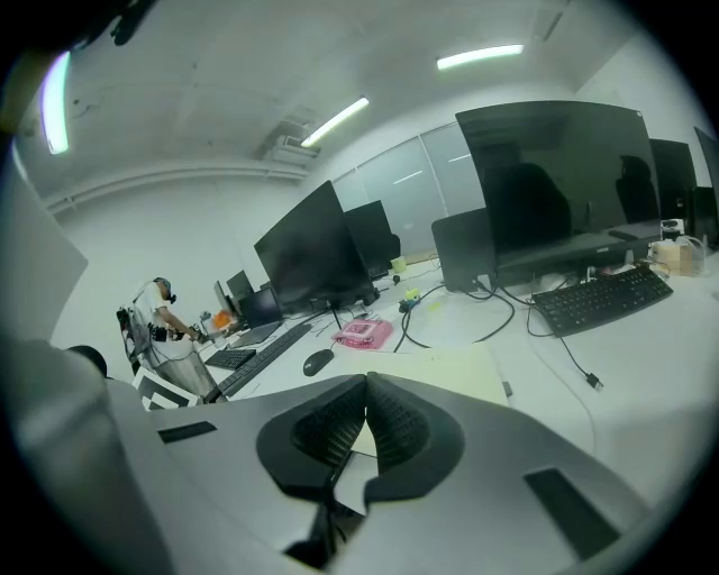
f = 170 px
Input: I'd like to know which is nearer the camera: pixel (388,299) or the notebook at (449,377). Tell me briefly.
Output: The notebook at (449,377).
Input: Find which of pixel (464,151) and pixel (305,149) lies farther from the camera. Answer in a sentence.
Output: I think pixel (305,149).
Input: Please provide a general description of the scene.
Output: The photo shows an office-like room with white desks holding several monitors, keyboards and loose cables. A pink item and a dark computer mouse lie on the nearer desk surface. In the background on the left, a person wearing a cap stands at a desk.
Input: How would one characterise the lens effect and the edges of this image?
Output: Strong fisheye distortion with dark corners.
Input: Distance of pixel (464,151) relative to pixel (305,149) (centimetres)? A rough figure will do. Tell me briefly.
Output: ~296 cm
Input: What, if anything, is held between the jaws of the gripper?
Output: The gripper does not appear to be holding any object.
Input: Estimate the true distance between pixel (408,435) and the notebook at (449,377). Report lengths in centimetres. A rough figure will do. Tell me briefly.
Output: 25 cm
